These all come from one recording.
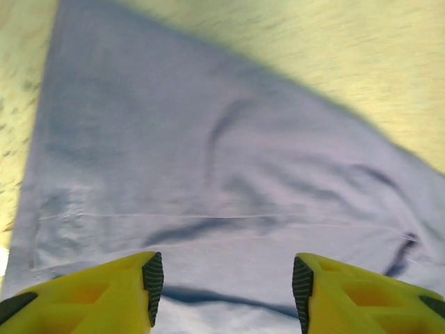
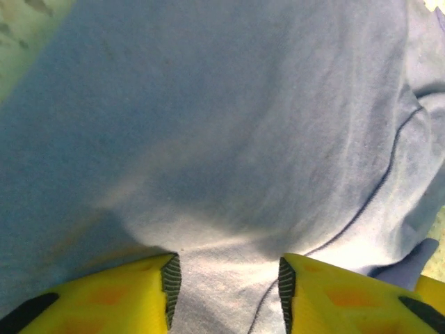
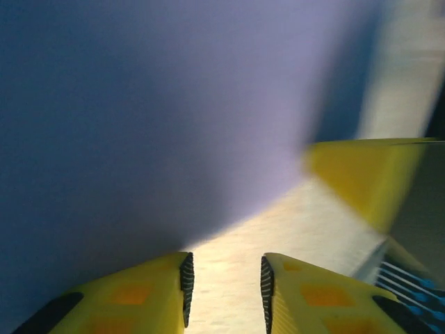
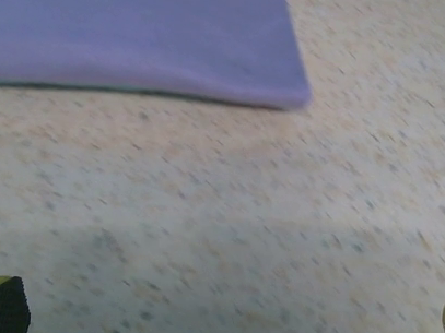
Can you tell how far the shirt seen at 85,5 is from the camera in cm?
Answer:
24.1 cm
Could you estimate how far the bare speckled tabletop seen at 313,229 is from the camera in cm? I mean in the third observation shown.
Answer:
24.0 cm
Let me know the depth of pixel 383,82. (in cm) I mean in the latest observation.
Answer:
26.4 cm
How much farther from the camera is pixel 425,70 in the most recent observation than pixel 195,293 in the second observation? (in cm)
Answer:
17.3 cm
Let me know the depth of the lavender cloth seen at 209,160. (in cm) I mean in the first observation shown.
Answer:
17.8 cm
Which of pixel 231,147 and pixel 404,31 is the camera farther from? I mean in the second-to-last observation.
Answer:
Pixel 404,31
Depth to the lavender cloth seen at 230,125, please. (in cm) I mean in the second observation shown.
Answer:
8.7 cm
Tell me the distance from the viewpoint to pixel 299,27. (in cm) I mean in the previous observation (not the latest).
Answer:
13.7 cm
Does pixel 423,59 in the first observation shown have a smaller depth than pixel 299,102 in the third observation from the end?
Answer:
No
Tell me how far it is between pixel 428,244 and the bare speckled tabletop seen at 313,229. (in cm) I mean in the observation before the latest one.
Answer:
14.3 cm
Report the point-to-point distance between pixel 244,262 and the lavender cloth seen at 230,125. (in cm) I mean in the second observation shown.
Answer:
5.8 cm
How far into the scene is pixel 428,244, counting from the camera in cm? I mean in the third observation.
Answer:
10.0 cm
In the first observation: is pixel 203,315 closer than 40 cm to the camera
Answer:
Yes
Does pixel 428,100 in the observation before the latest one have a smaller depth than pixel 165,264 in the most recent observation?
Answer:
No
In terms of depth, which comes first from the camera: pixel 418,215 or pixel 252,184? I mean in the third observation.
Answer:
Pixel 418,215
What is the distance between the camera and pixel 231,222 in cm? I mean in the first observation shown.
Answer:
19.8 cm
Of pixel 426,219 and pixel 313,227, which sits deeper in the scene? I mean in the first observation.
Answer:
Pixel 426,219
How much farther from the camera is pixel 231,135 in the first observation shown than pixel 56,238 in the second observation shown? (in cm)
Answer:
11.2 cm
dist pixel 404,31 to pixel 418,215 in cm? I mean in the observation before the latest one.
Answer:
22.7 cm
